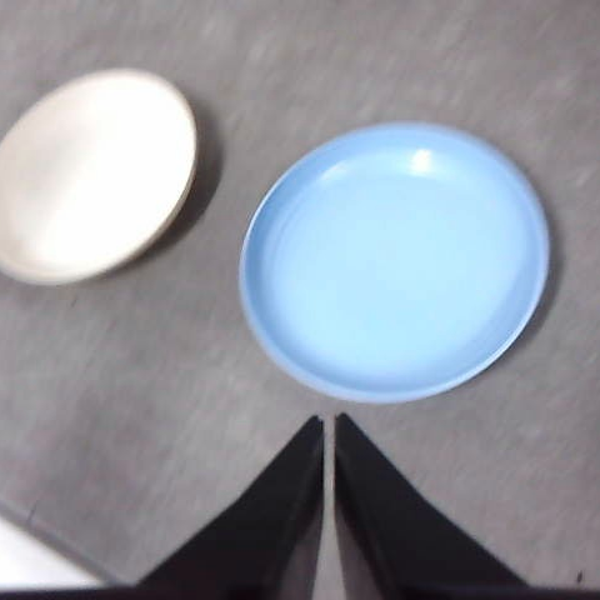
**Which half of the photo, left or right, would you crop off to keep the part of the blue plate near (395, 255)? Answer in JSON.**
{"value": "left"}

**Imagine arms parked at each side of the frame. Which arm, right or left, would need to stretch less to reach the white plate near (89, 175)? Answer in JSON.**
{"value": "left"}

